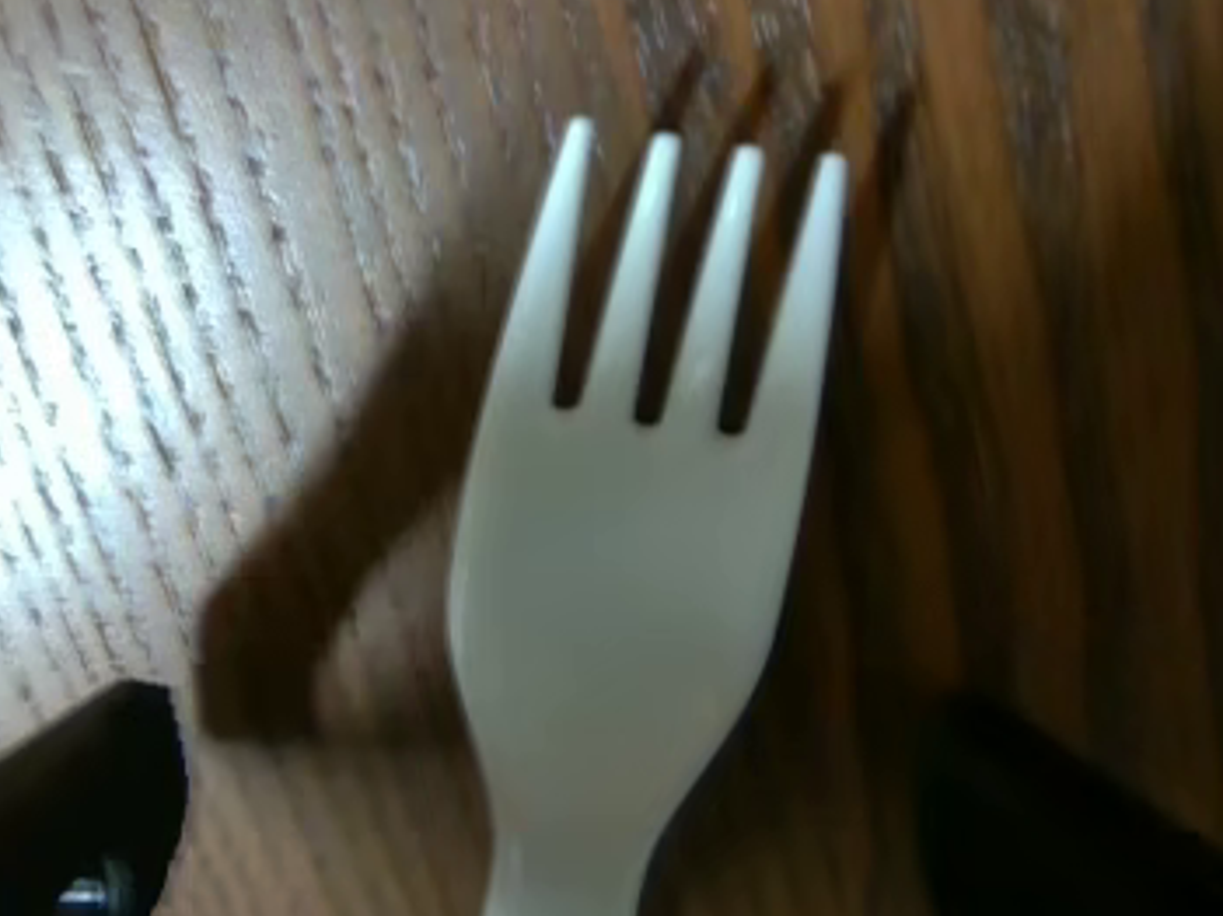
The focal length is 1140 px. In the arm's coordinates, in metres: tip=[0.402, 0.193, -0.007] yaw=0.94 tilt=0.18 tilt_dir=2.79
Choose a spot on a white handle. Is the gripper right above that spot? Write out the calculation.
White handle: pixel (564, 900)
Spot straight below the gripper: (524, 743)
Offset right in the picture ~ 0.005 m
Offset up in the picture ~ -0.016 m
Picture right, in the arm's axes = (cos(yaw), sin(yaw)) = (cos(0.94), sin(0.94)) = (0.590, 0.808)
Picture up, in the arm's axes = (-sin(yaw), cos(yaw)) = (-0.808, 0.590)
Move = offset right * picture right + offset up * picture up = 0.005 * (0.590, 0.808) + (-0.016) * (-0.808, 0.590) = (0.016, -0.005) m
Target = tip + move = (0.402, 0.193) + (0.016, -0.005) = (0.418, 0.188) m
Length of the move = sqrt(0.016**2 + (-0.005)**2) = 0.017 m
Lined up (within 0.02 m)? 0.017 < 0.02, so yes
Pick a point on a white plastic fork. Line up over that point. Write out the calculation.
White plastic fork: pixel (623, 519)
Spot straight below the gripper: (524, 743)
Offset right in the picture ~ 0.008 m
Offset up in the picture ~ 0.019 m
Picture right, in the arm's axes = (cos(yaw), sin(yaw)) = (cos(0.94), sin(0.94)) = (0.590, 0.808)
Picture up, in the arm's axes = (-sin(yaw), cos(yaw)) = (-0.808, 0.590)
Move = offset right * picture right + offset up * picture up = 0.008 * (0.590, 0.808) + 0.019 * (-0.808, 0.590) = (-0.011, 0.018) m
Target = tip + move = (0.402, 0.193) + (-0.011, 0.018) = (0.391, 0.211) m
Length of the move = sqrt((-0.011)**2 + 0.018**2) = 0.021 m
Already lined up (within 0.02 m)? 0.021 >= 0.02, so no
